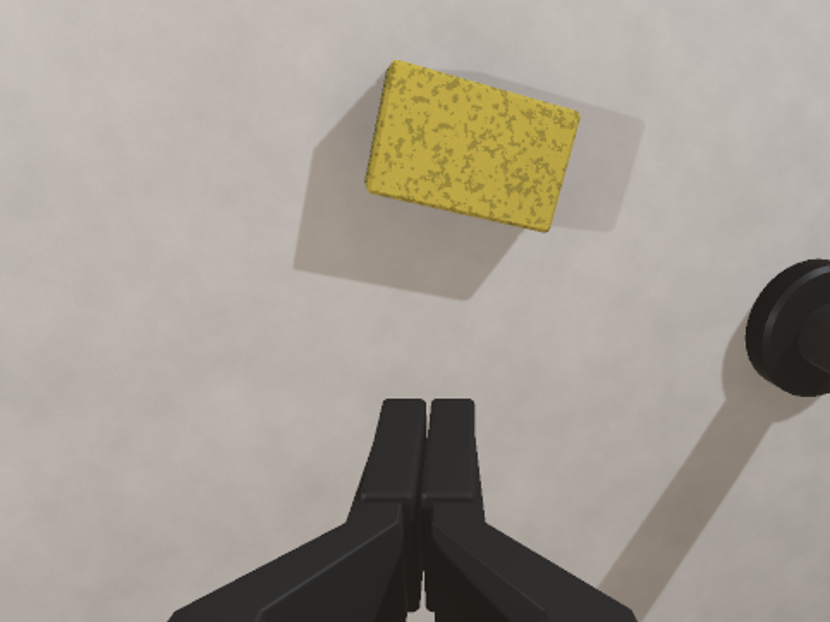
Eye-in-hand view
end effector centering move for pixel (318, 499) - 3 inches left and 7 inches down
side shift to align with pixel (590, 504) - 3 inches right
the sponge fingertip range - 8 inches
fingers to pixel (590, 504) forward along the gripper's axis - 9 inches
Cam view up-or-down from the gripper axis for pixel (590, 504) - down
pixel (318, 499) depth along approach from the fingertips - 8 inches
